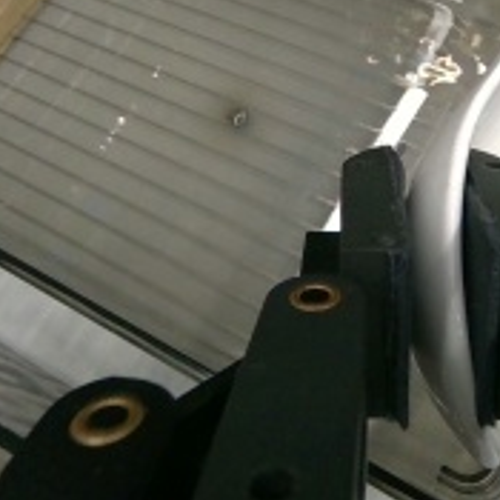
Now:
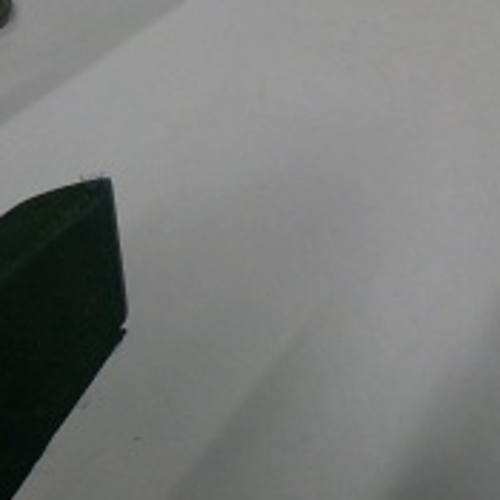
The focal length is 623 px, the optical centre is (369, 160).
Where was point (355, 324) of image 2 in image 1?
out of view
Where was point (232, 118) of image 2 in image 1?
out of view
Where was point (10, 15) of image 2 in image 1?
out of view
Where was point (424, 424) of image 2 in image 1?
out of view
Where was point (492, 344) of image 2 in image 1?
out of view
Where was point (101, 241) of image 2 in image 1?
on the gripper
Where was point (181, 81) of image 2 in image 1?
out of view
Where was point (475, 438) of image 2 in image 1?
out of view
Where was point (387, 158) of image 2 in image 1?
out of view
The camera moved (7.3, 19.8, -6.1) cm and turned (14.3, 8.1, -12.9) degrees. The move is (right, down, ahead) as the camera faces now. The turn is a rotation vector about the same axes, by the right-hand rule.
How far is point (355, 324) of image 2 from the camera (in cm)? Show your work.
In image 1: out of view, so can't triangulate
Depth ≈ 14.0 cm
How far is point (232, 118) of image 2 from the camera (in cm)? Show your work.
In image 1: out of view, so can't triangulate
Depth ≈ 17.4 cm
